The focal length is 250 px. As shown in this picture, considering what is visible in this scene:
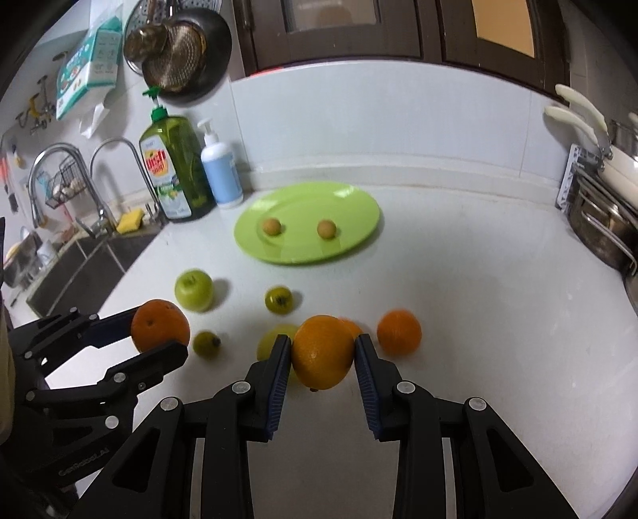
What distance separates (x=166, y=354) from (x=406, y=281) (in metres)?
0.245

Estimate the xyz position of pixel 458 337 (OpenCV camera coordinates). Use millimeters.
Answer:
(133, 62, 208)

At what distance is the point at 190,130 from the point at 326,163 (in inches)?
10.99

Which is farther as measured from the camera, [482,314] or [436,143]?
[436,143]

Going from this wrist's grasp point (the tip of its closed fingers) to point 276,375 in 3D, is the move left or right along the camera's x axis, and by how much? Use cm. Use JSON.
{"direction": "left", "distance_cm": 1.8}

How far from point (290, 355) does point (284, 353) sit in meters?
0.012

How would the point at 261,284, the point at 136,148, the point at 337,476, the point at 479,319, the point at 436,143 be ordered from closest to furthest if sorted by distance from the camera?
the point at 337,476 < the point at 479,319 < the point at 261,284 < the point at 436,143 < the point at 136,148

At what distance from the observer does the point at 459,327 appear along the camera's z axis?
216mm

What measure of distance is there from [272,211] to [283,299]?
0.213m

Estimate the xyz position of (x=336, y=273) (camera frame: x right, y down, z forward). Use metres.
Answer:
(0.017, -0.002, 0.292)

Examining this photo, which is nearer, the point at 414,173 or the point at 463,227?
the point at 463,227

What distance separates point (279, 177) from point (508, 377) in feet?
1.652

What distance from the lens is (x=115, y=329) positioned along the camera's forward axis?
119 millimetres

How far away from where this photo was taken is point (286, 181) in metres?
0.480

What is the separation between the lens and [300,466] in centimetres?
14.5

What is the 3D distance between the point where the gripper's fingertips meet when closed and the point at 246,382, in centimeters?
5.7

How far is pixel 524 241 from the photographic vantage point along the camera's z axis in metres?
0.294

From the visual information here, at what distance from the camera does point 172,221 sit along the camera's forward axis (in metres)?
0.454

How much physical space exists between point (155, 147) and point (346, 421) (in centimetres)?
49.9

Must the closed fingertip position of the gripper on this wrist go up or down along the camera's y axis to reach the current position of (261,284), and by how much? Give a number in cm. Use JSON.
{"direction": "up", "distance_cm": 2.5}

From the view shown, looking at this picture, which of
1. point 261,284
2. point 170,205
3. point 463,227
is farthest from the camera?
point 170,205

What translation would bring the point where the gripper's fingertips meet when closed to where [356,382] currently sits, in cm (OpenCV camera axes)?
(2.8, 5.5, 6.5)

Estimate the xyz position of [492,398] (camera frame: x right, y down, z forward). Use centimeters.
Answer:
(15.0, 10.9, 15.8)

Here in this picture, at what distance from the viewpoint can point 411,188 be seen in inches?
17.14

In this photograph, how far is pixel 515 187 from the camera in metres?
0.376

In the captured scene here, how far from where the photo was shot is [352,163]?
43.7cm

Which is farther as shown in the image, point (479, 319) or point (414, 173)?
point (414, 173)
